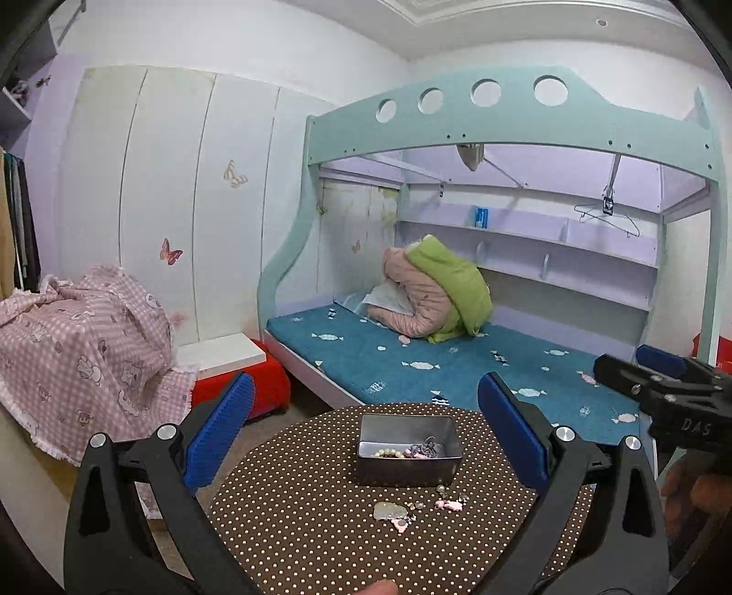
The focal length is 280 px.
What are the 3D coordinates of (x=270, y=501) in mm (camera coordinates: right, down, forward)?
(-130, 278, 286)

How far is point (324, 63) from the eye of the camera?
4.547ft

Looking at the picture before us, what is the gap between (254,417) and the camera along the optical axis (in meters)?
1.339

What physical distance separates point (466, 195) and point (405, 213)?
54.3cm

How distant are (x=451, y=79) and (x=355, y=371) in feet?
4.123

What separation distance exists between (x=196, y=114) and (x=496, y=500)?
1.744m

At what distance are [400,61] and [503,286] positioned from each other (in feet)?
6.765

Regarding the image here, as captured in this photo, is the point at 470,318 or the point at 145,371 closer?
the point at 145,371

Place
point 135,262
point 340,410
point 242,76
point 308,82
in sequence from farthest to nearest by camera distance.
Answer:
point 308,82 > point 242,76 > point 135,262 > point 340,410

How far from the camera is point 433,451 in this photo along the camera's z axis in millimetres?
398

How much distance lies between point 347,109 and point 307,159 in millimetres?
415

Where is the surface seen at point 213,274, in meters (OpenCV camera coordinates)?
(-0.806, -0.109, 1.323)

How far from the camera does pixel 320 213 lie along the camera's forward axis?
1699 mm

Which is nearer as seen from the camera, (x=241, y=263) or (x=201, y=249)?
(x=201, y=249)

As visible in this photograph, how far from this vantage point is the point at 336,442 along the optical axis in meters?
0.421

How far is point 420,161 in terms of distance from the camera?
78.94 inches

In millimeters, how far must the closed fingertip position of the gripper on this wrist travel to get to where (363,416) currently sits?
313

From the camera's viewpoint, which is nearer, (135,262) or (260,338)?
(135,262)

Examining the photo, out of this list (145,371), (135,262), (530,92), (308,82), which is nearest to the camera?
(530,92)

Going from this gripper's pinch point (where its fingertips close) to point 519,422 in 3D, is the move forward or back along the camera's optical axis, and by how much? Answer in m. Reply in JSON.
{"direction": "back", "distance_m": 0.056}

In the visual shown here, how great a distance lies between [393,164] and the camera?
4.806ft

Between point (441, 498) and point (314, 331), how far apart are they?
4.193ft

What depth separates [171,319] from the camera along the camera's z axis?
3.935 ft

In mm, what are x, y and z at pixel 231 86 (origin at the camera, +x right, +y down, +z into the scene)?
(-722, -1118, 1063)

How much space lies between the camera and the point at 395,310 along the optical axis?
161.8cm

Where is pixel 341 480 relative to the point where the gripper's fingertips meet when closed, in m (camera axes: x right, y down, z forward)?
(-0.035, 0.235, 0.213)

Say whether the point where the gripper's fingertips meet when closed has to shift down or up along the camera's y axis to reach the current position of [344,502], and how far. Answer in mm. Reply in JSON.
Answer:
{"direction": "down", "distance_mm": 246}
